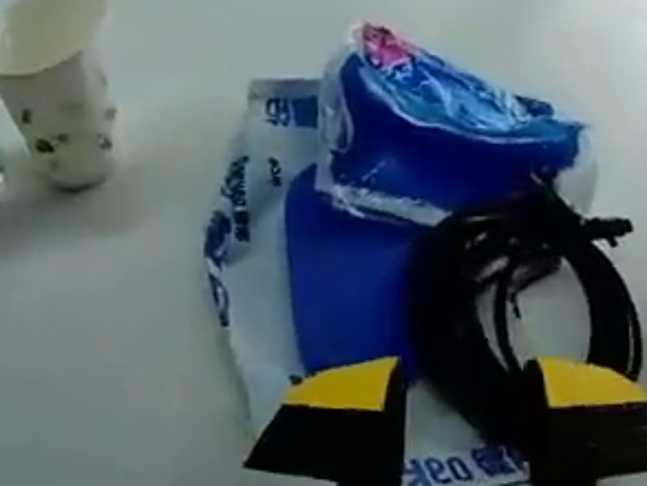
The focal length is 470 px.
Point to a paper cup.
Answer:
(56,85)

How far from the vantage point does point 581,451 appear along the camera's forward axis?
6.6 cm

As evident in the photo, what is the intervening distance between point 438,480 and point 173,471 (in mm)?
97

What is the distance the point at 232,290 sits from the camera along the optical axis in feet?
0.618

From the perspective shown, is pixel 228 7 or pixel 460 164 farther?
pixel 228 7

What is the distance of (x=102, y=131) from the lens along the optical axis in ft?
0.664

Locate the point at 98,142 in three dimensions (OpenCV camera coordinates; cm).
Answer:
(-11.1, -4.1, 20.3)

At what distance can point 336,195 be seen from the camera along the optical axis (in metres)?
0.192

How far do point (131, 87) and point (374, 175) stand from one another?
0.552ft

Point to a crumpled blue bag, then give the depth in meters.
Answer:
[442, 135], 0.197 meters

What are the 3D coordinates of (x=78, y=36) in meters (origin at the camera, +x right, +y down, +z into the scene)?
(-0.111, -0.077, 0.165)

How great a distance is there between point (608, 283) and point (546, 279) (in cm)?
3.0

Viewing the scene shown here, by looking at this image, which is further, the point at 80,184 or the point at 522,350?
the point at 80,184

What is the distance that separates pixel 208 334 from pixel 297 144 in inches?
3.91

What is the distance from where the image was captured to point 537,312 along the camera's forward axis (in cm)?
19.5

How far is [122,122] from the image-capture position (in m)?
0.246

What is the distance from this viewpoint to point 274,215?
21.0 centimetres

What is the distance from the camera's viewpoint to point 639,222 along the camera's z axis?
0.740 feet

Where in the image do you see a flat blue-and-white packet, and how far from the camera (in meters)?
(259, 239), 0.204 meters

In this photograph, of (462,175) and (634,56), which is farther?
(634,56)

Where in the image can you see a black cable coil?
(524, 294)
